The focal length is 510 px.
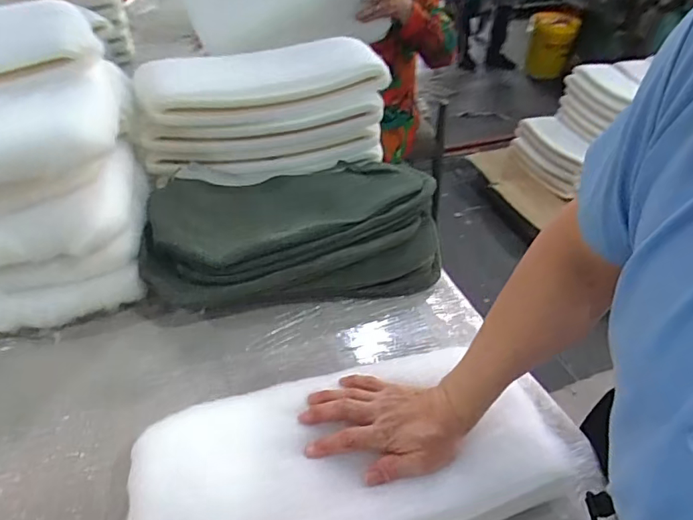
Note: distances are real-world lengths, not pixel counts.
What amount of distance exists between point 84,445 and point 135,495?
6.14 inches

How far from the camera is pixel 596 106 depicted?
225.4 cm

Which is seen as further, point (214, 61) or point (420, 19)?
point (420, 19)

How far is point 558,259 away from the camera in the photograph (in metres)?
0.500

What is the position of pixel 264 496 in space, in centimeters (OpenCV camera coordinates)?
(-8.2, 23.7, 50.8)

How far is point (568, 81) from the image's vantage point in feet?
7.125

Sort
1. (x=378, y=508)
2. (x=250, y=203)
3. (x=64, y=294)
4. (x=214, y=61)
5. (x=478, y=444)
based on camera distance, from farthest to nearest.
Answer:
1. (x=214, y=61)
2. (x=250, y=203)
3. (x=64, y=294)
4. (x=478, y=444)
5. (x=378, y=508)

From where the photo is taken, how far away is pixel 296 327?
30.28 inches

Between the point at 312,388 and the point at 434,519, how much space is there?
0.672 ft

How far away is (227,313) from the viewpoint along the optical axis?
2.569 feet

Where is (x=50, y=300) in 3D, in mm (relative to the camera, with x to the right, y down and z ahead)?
(-417, 57, 716)

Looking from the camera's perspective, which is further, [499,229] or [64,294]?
[499,229]

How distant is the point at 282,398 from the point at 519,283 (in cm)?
30.9

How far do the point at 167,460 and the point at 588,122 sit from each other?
91.45 inches

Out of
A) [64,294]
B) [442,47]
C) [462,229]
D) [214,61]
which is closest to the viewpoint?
[64,294]

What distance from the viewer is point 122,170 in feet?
2.657

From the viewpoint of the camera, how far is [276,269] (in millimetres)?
752

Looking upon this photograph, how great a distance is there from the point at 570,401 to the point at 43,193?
146.4 cm

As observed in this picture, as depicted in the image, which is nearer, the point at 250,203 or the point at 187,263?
the point at 187,263

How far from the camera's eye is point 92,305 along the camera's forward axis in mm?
741

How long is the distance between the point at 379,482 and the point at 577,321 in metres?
0.264

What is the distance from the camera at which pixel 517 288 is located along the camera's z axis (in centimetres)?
52.7

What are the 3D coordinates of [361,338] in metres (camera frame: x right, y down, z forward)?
(0.022, 0.118, 0.760)
